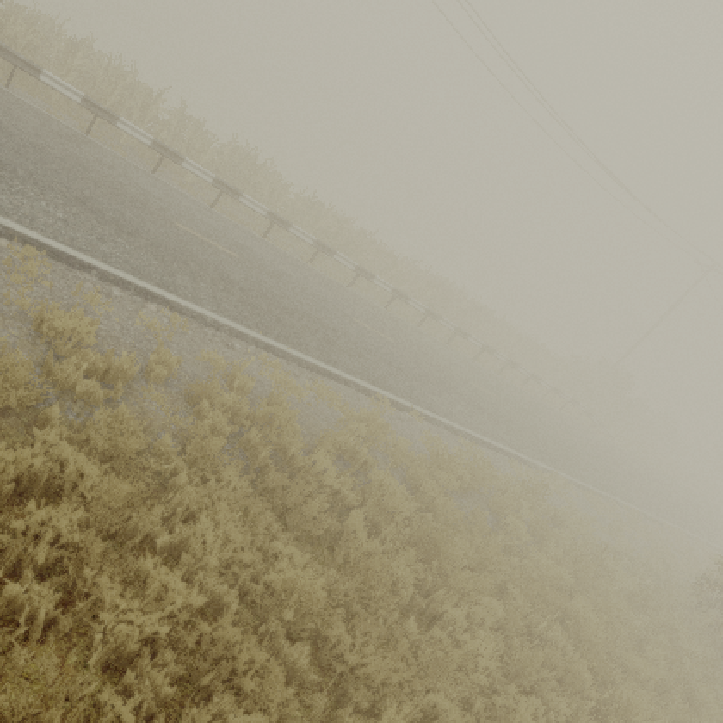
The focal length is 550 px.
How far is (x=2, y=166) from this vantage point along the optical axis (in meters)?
8.42

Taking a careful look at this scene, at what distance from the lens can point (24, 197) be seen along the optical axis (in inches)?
322

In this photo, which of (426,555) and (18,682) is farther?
(426,555)

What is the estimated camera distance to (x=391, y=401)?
1284 centimetres

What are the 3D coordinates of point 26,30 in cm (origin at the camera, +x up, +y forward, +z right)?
(880, 1334, -888)

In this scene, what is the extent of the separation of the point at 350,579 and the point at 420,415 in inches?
293

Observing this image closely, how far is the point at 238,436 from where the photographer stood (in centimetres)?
747

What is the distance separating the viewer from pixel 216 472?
6453 mm

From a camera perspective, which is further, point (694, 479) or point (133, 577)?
point (694, 479)

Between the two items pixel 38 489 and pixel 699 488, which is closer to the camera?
pixel 38 489

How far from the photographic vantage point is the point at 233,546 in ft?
17.1

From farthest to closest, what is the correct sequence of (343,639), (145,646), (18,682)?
(343,639)
(145,646)
(18,682)

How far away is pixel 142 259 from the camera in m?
9.39

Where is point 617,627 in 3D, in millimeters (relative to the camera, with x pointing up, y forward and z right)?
(-4706, 10609, 4438)

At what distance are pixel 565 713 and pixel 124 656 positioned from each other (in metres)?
6.00

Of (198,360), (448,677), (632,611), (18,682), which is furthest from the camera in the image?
(632,611)

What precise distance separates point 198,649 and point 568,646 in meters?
6.36

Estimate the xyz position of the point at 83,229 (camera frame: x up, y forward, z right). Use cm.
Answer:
(223, 870, -471)

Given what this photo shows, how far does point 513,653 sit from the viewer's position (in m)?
7.55

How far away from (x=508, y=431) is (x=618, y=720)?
9985 mm
